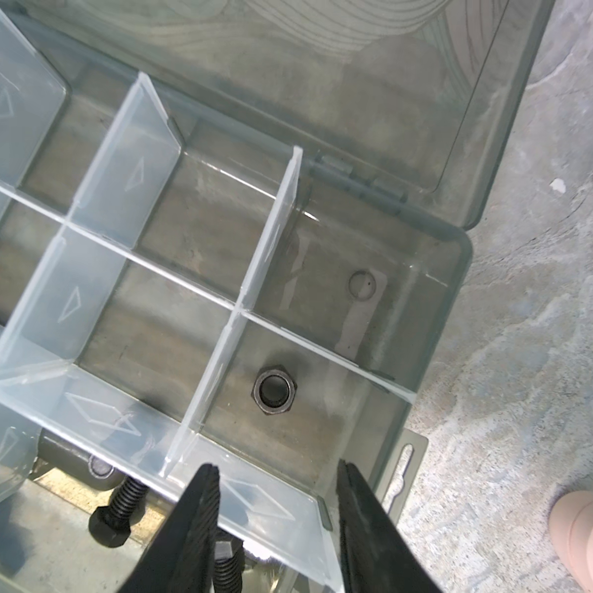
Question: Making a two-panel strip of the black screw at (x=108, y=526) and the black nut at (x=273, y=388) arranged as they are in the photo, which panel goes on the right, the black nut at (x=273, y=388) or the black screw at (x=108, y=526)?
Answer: the black nut

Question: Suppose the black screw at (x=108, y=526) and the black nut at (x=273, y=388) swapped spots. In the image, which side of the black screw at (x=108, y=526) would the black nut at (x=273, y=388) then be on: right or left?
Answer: left

